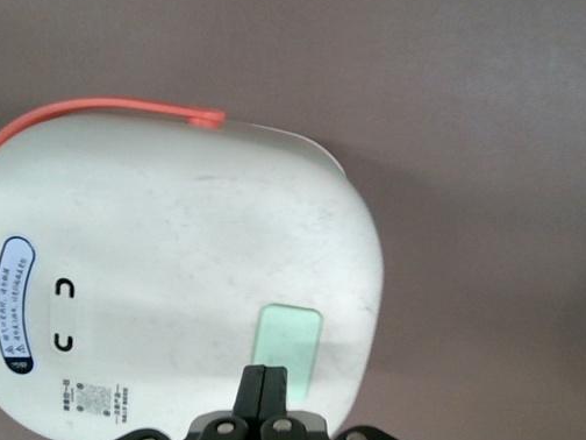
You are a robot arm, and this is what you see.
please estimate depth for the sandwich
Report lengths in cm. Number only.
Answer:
Not in view.
Determine whether the spot at pixel (293, 5) is positioned farther from the camera than the spot at pixel (192, 192). True or false?
Answer:
True.
Where in the image can you see a blue oval label?
Answer:
(16, 303)
Calculate the distance from the spot at pixel (233, 391) to the mint button seen at (286, 347). Report lengths in cm. Number only.
Answer:
3
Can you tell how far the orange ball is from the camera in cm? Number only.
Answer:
Can't see any orange ball.
